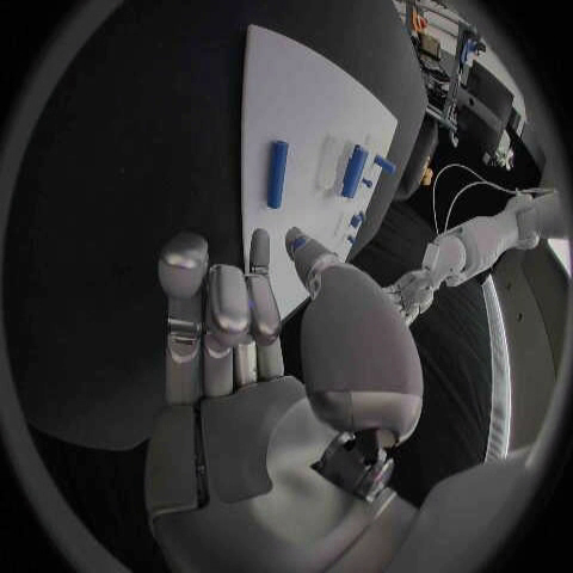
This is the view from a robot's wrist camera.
Question: Quick one: depth of the point at (281, 128) (mm)? Just the number.
Answer: 113

Question: Find the distance between the point at (177, 154) and the camera. (in mm) Just the number.
Answer: 80

Question: Compared with the point at (377, 179), is the point at (313, 215) farther from the camera? Reply YES or NO.
Answer: NO

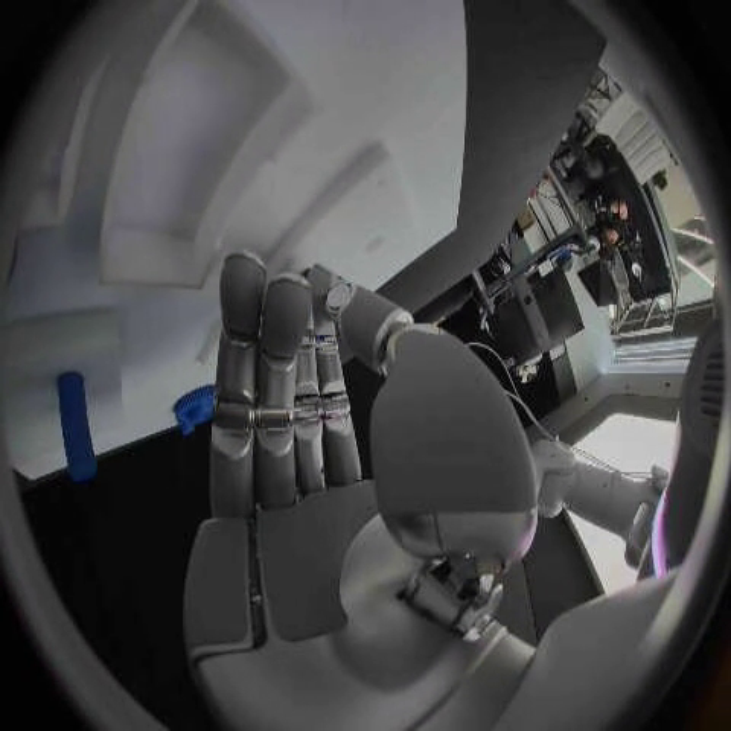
Question: Quick one: depth of the point at (181, 311) (mm)? Just the number.
Answer: 88

Question: Find the distance between the point at (451, 305) and the camera. (in mm) Just the number.
Answer: 1232

Question: Compared with the point at (424, 241), is the point at (485, 166) farther from the camera? Reply YES or NO.
Answer: NO

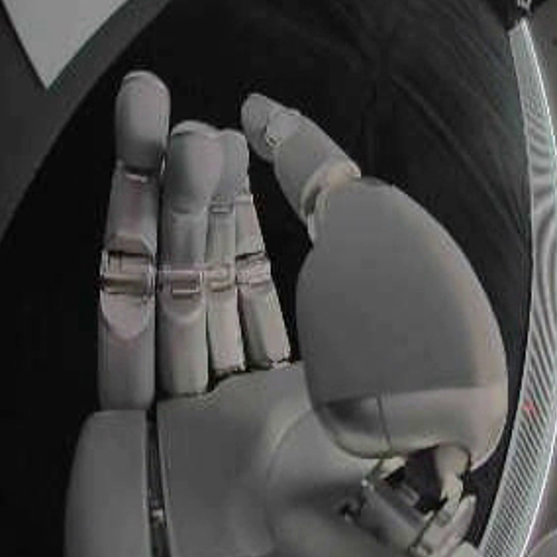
Question: Quick one: depth of the point at (422, 71) (mm)? Just the number.
Answer: 878

Question: Find the distance between the point at (369, 0) and the camera. (in mm) Just the number.
Answer: 788

Question: Compared with the point at (497, 148), is the point at (106, 44) farther from the camera? Reply YES or NO.
Answer: NO

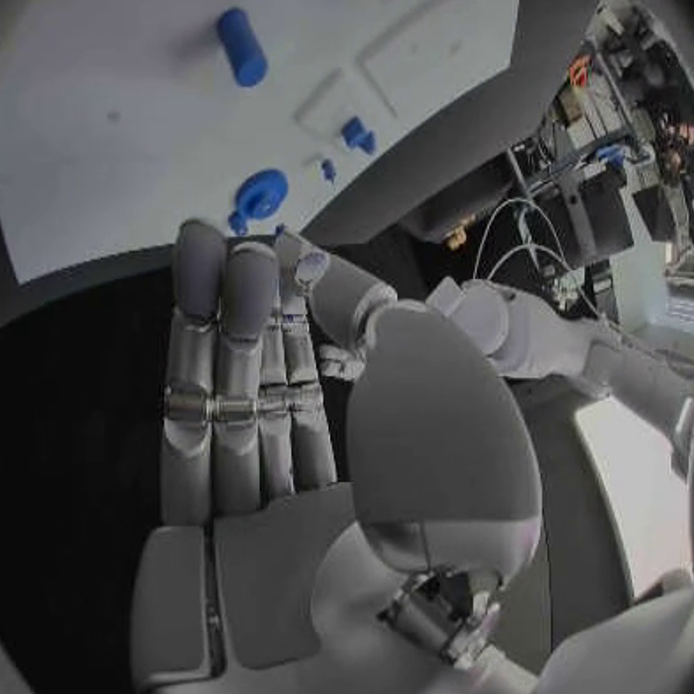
Question: Quick one: depth of the point at (534, 407) (mm)? Just the number.
Answer: 2024

Question: Find the distance between the point at (431, 149) and the camera. (in mm) Just the number.
Answer: 351

Question: Compared with the point at (288, 172), is the point at (514, 182) farther from the camera? Reply YES or NO.
Answer: YES

